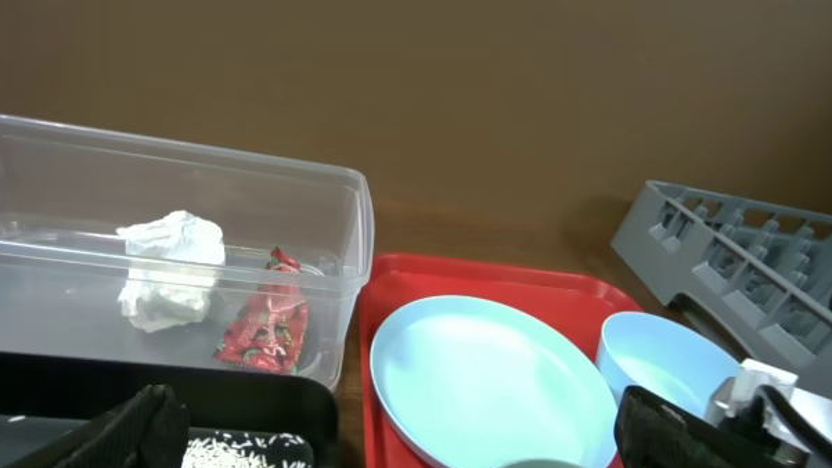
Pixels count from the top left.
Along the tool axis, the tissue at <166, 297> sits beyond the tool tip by 0.198 meters.
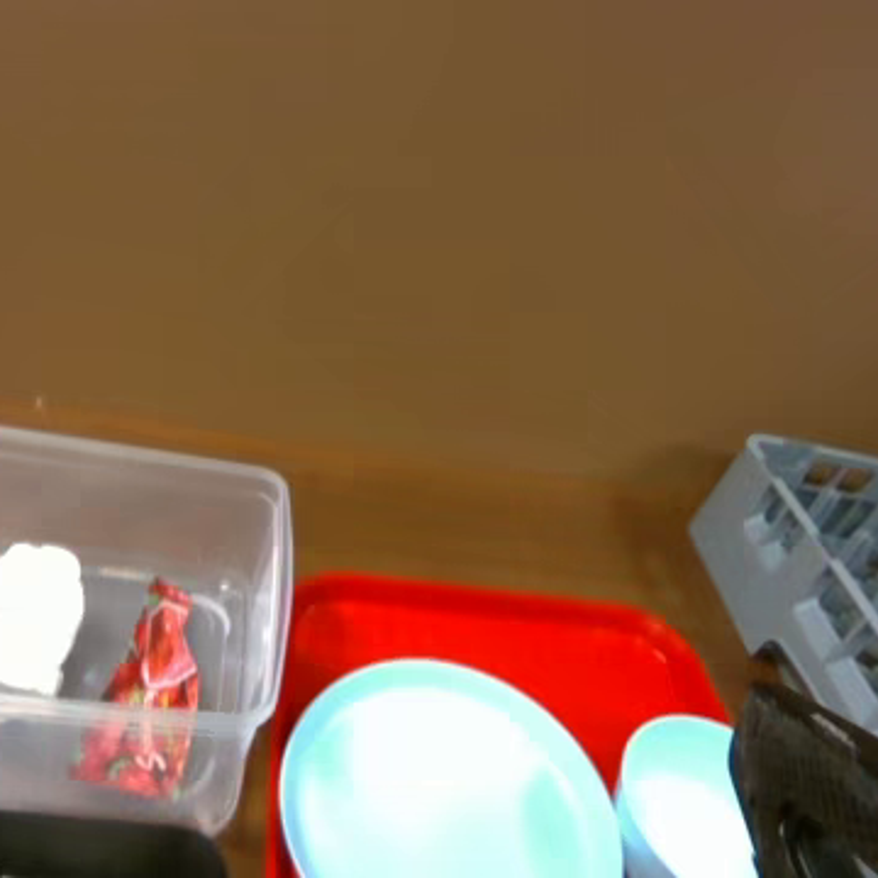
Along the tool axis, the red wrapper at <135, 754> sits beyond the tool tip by 0.183 meters.
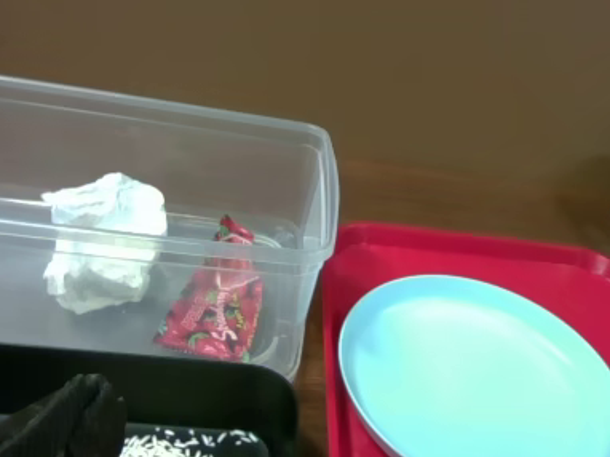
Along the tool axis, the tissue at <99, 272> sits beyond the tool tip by 0.200 meters.
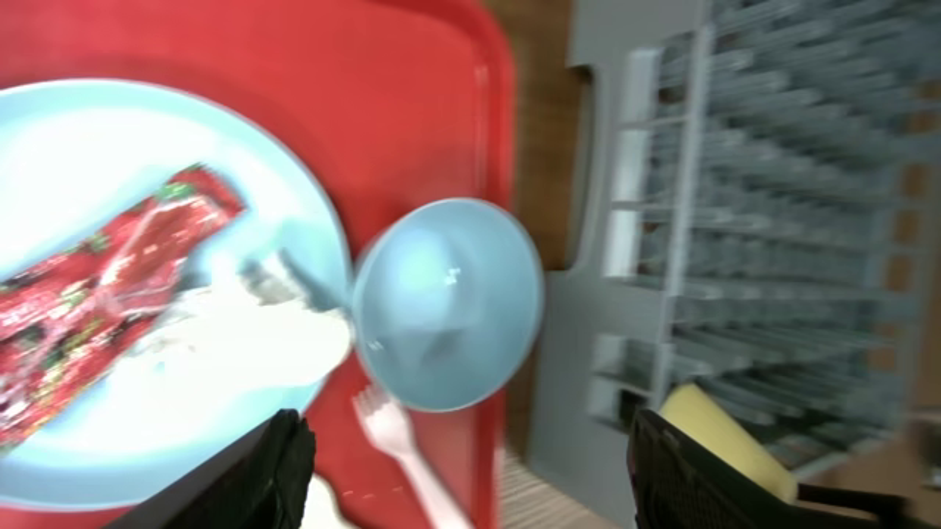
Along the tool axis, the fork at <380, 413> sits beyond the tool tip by 0.151 meters.
